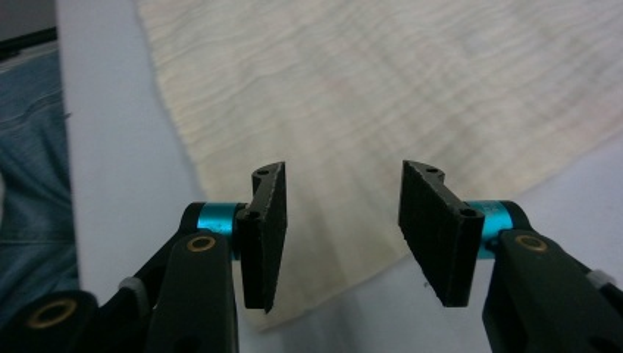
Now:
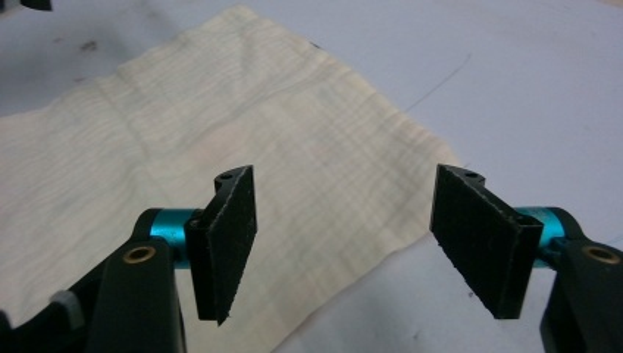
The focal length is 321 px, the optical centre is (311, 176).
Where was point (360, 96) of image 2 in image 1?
out of view
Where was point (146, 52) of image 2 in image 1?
out of view
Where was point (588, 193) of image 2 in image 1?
out of view
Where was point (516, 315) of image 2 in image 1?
on the gripper
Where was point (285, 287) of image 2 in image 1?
[521, 133]
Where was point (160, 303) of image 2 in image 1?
on the gripper
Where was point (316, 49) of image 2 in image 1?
out of view
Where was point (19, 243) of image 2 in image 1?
[181, 41]
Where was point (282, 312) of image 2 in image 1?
[520, 156]
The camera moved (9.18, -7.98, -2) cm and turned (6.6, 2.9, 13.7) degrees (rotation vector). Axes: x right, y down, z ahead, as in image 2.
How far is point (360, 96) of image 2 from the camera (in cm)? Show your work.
In image 1: out of view, so can't triangulate
Estimated depth ≈ 23.0 cm
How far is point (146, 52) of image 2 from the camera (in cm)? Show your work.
In image 1: out of view, so can't triangulate
Estimated depth ≈ 30.7 cm
